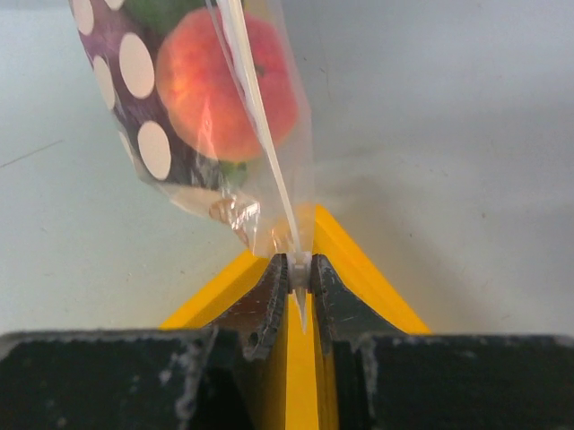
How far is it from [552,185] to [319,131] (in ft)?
0.835

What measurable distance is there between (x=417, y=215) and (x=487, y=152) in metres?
0.100

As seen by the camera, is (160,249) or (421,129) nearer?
(160,249)

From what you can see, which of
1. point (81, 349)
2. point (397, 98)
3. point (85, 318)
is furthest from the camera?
point (397, 98)

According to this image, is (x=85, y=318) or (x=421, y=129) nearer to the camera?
(x=85, y=318)

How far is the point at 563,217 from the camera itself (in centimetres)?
39.1

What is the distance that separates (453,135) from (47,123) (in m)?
0.373

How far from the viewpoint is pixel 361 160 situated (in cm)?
36.7

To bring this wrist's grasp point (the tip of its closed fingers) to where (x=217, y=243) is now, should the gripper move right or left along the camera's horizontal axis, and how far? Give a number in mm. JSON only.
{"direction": "left", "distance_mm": 68}

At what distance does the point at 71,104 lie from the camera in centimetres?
33.8

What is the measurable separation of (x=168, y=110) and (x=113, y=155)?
0.616ft

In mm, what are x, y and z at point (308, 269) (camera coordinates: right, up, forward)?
(7, -18, 126)

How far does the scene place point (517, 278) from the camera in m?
0.383

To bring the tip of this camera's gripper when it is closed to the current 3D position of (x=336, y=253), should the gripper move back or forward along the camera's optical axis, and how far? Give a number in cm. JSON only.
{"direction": "forward", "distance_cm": 15.7}

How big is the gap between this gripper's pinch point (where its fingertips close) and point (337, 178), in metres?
0.225

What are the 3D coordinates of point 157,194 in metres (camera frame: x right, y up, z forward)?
(-0.114, 0.018, 0.344)

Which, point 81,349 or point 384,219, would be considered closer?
point 81,349

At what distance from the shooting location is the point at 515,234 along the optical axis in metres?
0.384

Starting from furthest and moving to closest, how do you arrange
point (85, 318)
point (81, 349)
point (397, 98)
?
point (397, 98)
point (85, 318)
point (81, 349)

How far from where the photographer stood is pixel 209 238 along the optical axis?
0.348 metres

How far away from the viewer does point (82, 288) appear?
0.334 meters

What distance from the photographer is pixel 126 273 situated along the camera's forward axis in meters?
0.339

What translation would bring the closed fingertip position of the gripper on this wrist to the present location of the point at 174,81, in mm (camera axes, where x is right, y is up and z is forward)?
(-55, 76, 22)

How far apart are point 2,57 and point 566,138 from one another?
54.3 cm

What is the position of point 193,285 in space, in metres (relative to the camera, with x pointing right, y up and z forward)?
(-0.083, -0.062, 0.345)

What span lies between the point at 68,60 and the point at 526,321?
49.9 centimetres

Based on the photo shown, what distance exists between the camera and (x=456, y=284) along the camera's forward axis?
0.375 metres
